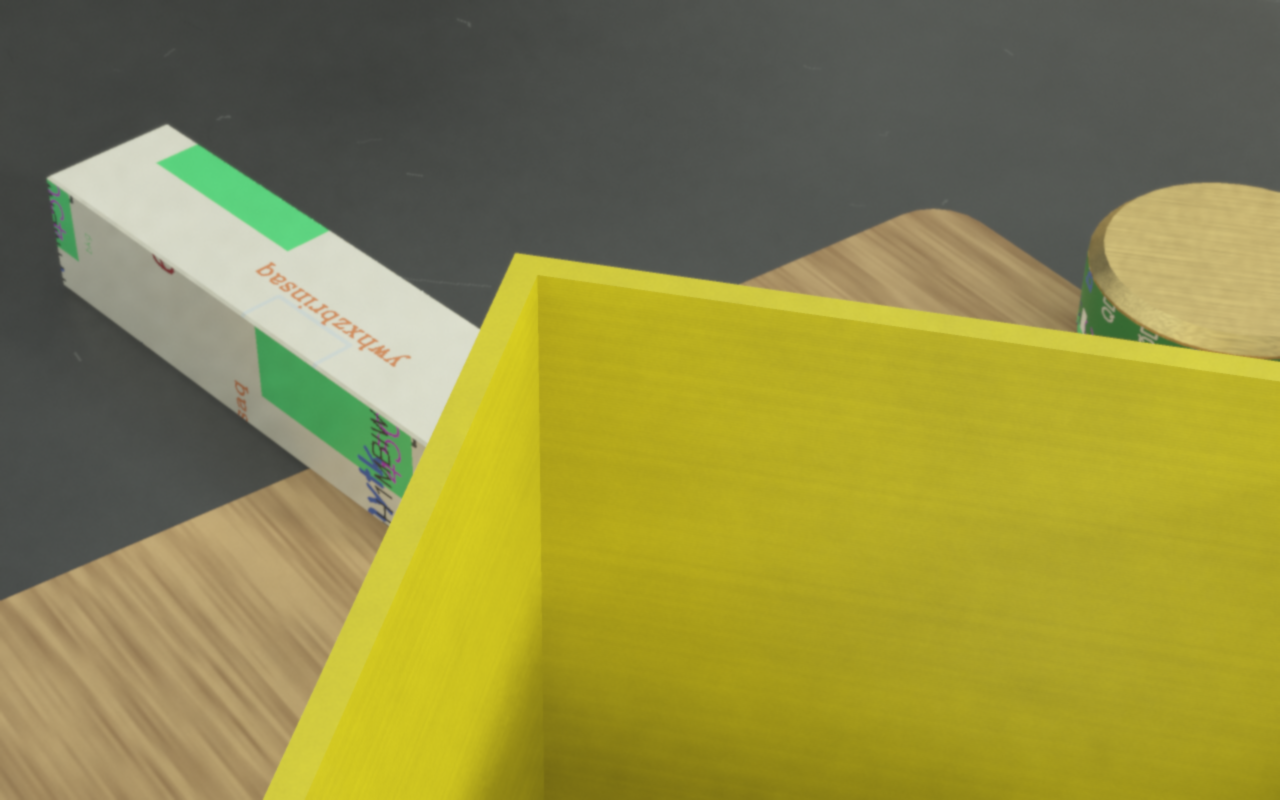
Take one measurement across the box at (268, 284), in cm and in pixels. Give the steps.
Actual size ≈ 5.7 cm
Opposite edges: (196, 381), (315, 222)
Apparent size = sqrt((315 - 196)^2 + (381 - 222)^2) = 199 px
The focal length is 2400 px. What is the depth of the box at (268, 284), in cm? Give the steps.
Depth = focal length * actual size / apparent size = 2400 * 5.7 / 199 = 68.7 cm
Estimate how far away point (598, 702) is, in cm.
51.5
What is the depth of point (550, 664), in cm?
51.1
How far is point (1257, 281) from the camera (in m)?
0.684
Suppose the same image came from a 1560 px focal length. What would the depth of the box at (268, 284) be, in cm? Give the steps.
Depth = focal length * actual size / apparent size = 1560 * 5.7 / 199 = 44.7 cm
